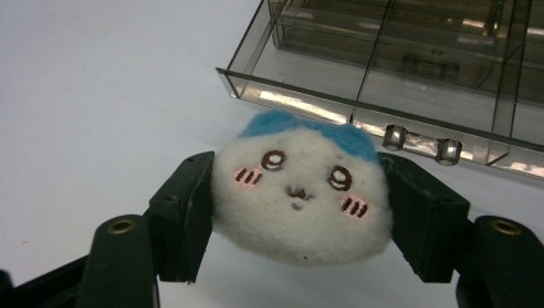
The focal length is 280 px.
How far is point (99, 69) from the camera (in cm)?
25.9
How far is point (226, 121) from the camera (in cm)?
21.5
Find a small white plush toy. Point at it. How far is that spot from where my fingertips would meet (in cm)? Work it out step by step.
Where the fingertips would meet: pixel (293, 170), depth ≈ 11.2 cm
Small white plush toy: pixel (303, 212), depth ≈ 7.0 cm
Ahead = object depth - fingertip depth = 7.0 - 11.2 = -4.2 cm
Right of the fingertips ≈ -0.1 cm
Down from the fingertips ≈ 0.8 cm
Total distance = sqrt(ahead^2 + right^2 + down^2) = sqrt((-4.2)^2 + (-0.1)^2 + 0.8^2) = 4.3 cm
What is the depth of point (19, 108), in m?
0.252
